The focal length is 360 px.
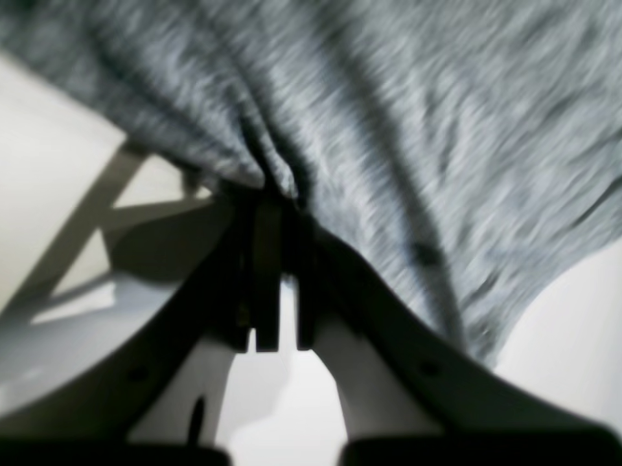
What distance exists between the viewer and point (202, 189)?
10.1 centimetres

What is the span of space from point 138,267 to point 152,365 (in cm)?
6.2

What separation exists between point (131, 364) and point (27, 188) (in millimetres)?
60

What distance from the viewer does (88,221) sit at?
0.096m

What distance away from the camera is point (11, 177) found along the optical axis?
0.081 meters

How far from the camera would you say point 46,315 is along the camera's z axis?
0.104 m

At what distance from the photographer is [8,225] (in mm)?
86

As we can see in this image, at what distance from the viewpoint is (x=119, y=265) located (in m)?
0.107

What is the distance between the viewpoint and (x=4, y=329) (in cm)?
10.0

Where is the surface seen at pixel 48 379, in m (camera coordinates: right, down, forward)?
(-0.092, 0.052, 0.116)

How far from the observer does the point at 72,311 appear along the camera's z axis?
0.107 metres

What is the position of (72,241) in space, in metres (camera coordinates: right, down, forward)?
(-0.069, 0.002, 0.096)

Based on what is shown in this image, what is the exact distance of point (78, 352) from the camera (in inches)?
4.55

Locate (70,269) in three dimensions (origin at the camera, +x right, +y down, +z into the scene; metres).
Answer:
(-0.072, 0.011, 0.100)

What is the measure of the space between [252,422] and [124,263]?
0.383ft

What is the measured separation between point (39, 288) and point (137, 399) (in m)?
0.075
